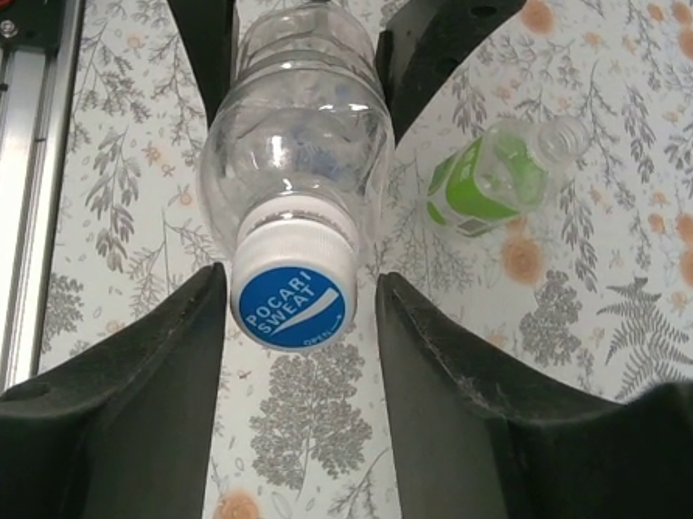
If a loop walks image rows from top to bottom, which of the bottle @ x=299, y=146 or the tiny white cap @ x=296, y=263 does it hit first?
the bottle
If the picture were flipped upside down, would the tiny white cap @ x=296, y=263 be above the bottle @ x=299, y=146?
yes
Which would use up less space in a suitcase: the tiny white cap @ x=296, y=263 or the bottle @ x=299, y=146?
the tiny white cap
